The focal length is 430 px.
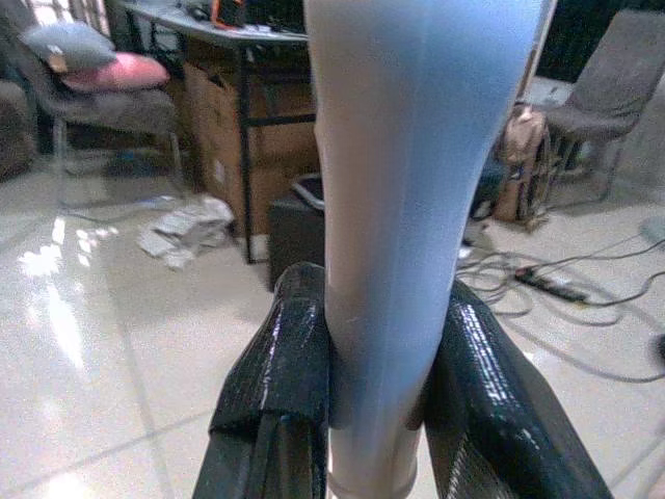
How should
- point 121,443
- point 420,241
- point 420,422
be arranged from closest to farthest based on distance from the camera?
point 420,241 < point 420,422 < point 121,443

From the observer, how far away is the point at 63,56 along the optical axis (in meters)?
1.25

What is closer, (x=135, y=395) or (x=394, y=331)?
(x=394, y=331)

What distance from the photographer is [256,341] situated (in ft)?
0.22

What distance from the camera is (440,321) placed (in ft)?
0.21

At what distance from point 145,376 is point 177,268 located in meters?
0.40

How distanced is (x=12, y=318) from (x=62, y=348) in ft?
0.61

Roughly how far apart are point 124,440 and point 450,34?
0.95 meters

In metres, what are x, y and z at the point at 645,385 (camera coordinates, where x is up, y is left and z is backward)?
(-0.328, -0.759, -1.019)

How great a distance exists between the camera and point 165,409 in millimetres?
872

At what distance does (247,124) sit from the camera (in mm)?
1116

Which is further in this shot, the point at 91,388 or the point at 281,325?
the point at 91,388

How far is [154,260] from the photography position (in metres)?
1.28

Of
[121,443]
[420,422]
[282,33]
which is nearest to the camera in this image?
[420,422]

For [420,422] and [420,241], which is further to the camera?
[420,422]

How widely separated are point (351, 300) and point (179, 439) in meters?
0.90

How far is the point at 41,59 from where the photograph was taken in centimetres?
125.4

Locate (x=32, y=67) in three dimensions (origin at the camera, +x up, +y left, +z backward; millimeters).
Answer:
(558, 915, -1269)

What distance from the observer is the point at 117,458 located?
78.4 cm

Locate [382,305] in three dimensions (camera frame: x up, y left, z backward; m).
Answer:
(-0.008, -0.007, -0.060)

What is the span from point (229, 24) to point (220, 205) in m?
0.54

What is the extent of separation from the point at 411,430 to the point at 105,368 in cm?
103.3

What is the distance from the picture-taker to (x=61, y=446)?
0.79 meters
